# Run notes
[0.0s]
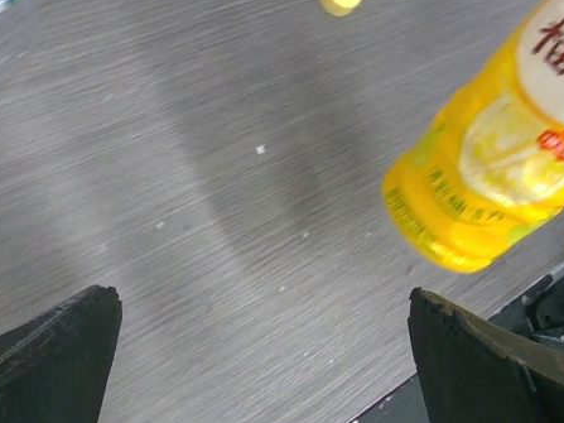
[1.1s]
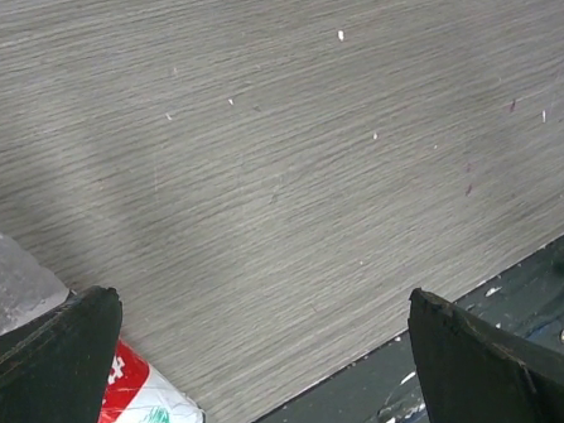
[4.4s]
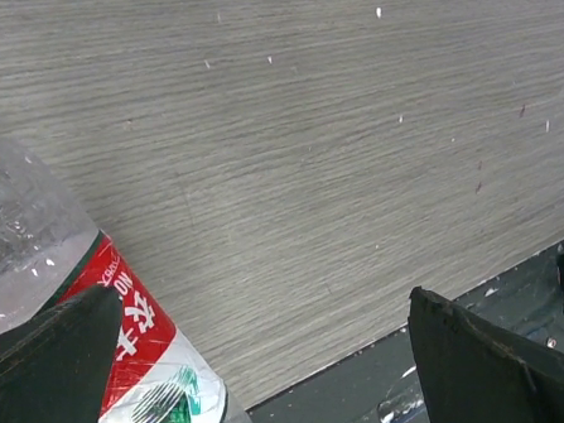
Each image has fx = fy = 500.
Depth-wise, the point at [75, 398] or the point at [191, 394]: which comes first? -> the point at [75, 398]
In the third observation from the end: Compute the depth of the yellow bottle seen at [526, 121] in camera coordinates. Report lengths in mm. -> 185mm
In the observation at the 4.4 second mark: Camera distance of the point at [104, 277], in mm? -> 161mm
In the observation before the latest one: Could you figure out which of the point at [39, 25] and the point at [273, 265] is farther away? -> the point at [273, 265]
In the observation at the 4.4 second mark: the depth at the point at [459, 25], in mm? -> 327mm
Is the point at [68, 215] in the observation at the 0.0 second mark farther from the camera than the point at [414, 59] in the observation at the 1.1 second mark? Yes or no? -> no
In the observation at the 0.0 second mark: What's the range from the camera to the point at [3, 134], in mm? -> 259mm
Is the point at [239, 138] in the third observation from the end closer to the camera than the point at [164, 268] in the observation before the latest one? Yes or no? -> no
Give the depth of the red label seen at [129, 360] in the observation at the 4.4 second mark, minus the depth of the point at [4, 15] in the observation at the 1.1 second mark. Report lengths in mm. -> -53mm
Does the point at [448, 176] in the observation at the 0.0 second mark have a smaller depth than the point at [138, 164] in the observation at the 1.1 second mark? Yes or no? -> yes
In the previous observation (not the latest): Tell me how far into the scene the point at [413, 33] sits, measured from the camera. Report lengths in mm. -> 317mm
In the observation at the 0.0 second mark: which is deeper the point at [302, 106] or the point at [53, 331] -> the point at [302, 106]
